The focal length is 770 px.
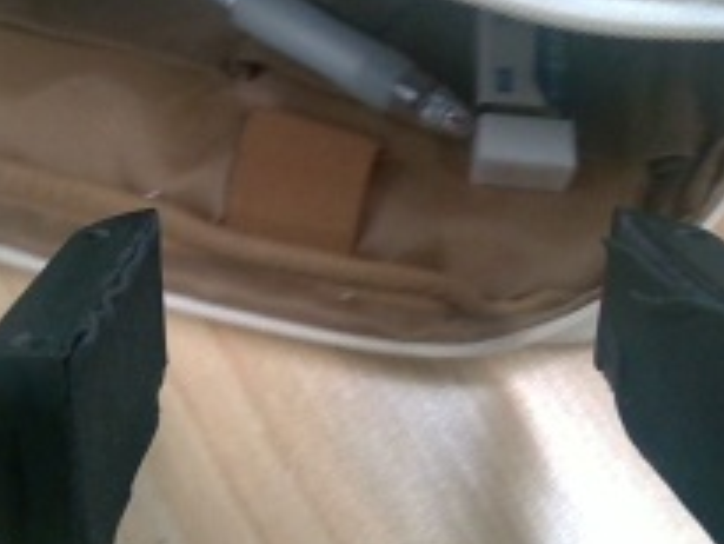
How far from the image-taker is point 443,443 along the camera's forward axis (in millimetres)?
140

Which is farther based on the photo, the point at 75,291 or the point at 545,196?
the point at 545,196

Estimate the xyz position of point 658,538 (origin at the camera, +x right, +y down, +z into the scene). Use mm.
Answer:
(50, 45, 136)

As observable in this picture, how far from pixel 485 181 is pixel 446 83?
2.3cm

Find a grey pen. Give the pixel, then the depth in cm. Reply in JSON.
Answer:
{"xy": [309, 33], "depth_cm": 15.2}

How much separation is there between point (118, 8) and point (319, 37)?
0.159 feet

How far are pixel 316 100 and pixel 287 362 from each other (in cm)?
5.2

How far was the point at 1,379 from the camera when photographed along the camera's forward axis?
0.067 meters

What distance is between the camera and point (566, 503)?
5.41 inches

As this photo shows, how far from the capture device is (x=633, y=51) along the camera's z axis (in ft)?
0.507

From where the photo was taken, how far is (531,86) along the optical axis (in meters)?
0.146

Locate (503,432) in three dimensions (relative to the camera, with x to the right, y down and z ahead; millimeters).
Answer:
(25, 28, 141)

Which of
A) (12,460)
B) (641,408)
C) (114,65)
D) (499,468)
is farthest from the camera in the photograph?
(114,65)

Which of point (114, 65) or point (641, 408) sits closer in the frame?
point (641, 408)

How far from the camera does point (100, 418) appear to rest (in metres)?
0.074

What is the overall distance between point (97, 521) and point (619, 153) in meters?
0.116

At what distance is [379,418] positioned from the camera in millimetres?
142

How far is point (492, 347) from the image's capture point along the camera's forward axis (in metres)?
0.145
